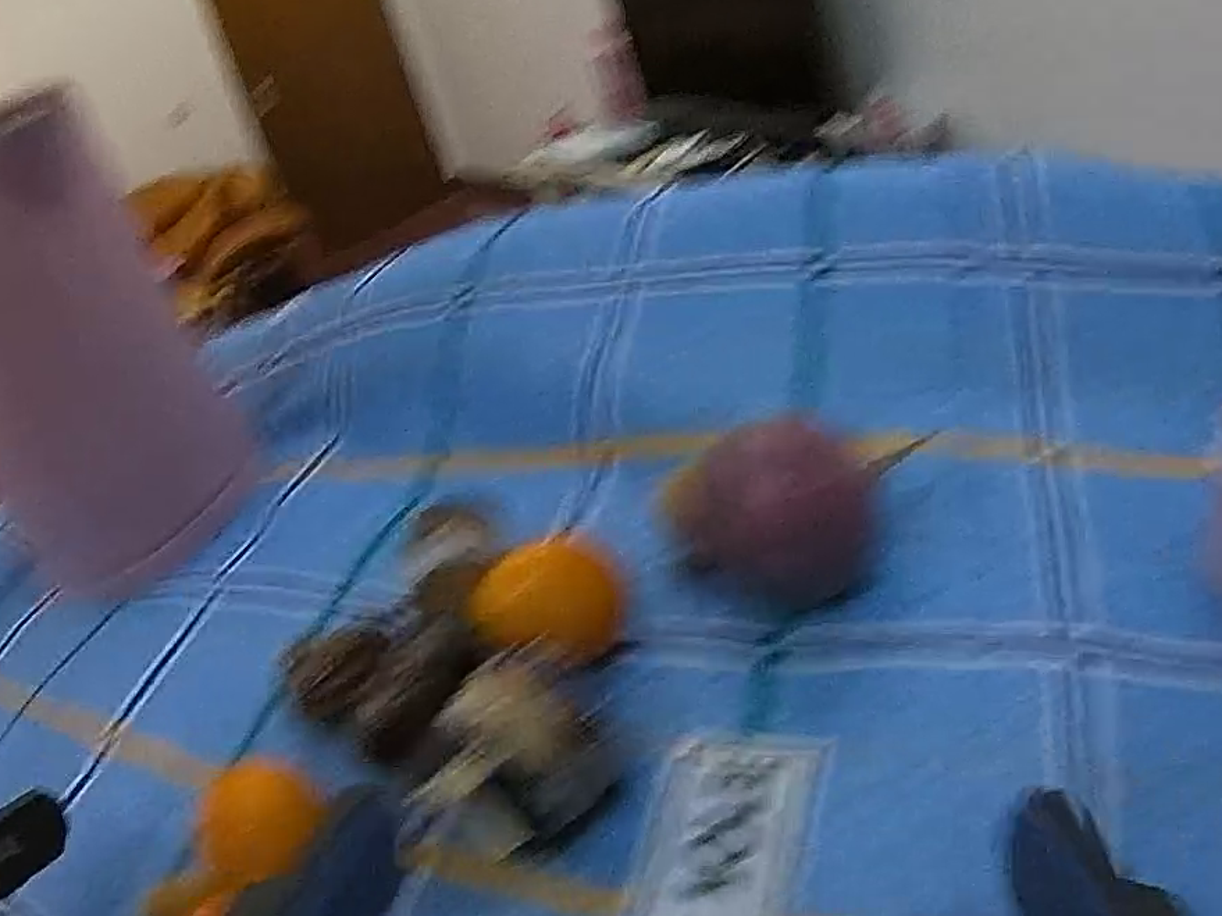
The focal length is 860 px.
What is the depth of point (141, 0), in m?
2.669
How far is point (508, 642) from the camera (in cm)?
22.2
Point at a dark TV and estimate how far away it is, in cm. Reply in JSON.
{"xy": [723, 11], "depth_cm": 158.8}
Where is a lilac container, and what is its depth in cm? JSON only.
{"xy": [89, 419], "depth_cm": 30.1}
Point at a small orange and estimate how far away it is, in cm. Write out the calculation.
Pixel: (560, 594)
Edges: (480, 582), (622, 608)
Apparent span = √((622 − 480)² + (608 − 582)²) = 144 px
Physical span ≈ 3.9 cm
Depth = focal length × physical span ÷ apparent span = 860 × 3.9 ÷ 144 = 23.3 cm
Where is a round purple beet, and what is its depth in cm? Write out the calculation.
Pixel: (776, 506)
Edges: (698, 463), (871, 554)
Apparent span = √((871 − 698)² + (554 − 463)²) = 195 px
Physical span ≈ 5.1 cm
Depth = focal length × physical span ÷ apparent span = 860 × 5.1 ÷ 195 = 22.5 cm
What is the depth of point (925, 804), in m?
0.175
